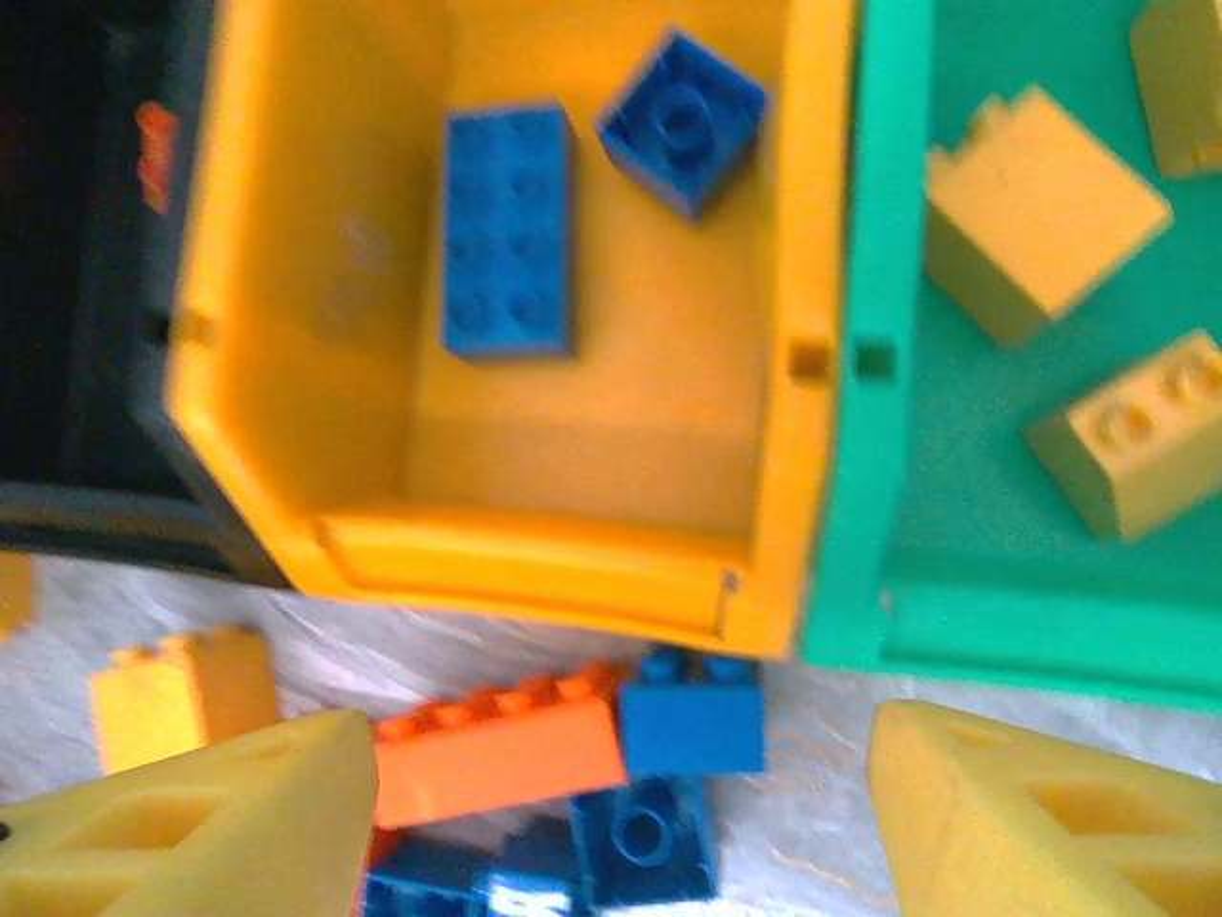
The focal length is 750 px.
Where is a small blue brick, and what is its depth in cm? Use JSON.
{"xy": [682, 119], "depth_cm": 18.6}
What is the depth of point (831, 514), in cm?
12.3
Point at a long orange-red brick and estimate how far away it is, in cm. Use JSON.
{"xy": [501, 747], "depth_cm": 17.4}
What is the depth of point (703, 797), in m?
0.174
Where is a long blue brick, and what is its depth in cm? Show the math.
Pixel: (510, 230)
Edge pixels: (507, 107), (507, 356)
Span in the image = 356 − 107 = 249 px
True span ≈ 6.5 cm
Distance = focal length × true span / span in the image = 750 × 6.5 / 249 = 19.6 cm
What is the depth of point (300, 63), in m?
0.154
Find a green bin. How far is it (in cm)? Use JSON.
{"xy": [888, 383], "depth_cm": 11.4}
